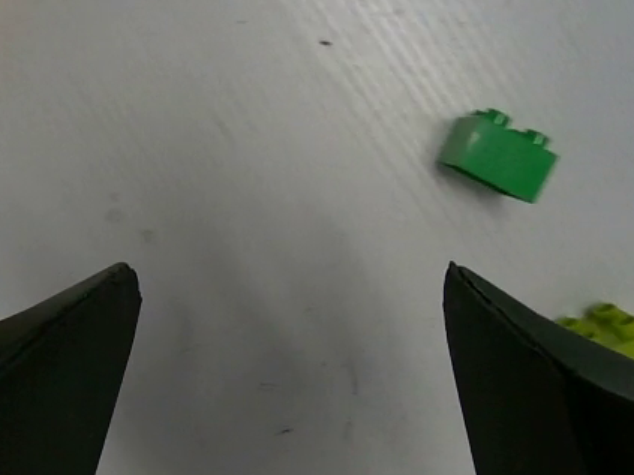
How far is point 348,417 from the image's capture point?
9.84 inches

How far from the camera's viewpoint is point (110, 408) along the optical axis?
13.0cm

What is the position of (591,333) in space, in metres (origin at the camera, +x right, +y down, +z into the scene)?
(0.106, 0.037, 0.227)

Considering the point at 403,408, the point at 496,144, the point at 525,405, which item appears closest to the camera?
the point at 525,405

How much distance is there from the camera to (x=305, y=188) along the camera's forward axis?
0.23 meters

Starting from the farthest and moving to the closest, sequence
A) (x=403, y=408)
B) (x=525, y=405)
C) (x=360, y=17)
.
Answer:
(x=403, y=408) > (x=360, y=17) > (x=525, y=405)

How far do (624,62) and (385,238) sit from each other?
0.12 m

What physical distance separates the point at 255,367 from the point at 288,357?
1.4 centimetres

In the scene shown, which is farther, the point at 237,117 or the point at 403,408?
the point at 403,408

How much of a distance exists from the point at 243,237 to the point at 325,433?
9.1 centimetres

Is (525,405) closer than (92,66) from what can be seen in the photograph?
Yes

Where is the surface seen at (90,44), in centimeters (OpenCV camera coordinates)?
(-8.6, -7.4, 22.0)

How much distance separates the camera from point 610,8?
0.723 ft

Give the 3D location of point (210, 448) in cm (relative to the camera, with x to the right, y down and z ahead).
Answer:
(-4.5, 8.9, 25.2)

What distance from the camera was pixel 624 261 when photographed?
239 millimetres

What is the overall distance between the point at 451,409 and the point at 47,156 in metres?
0.19

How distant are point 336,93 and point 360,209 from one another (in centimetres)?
4.6

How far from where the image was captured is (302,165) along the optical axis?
23.0cm

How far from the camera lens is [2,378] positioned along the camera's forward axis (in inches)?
3.32

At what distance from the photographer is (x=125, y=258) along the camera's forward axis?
23.6cm

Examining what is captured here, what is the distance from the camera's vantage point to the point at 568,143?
0.23 m

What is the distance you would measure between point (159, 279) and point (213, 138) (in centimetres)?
6.1
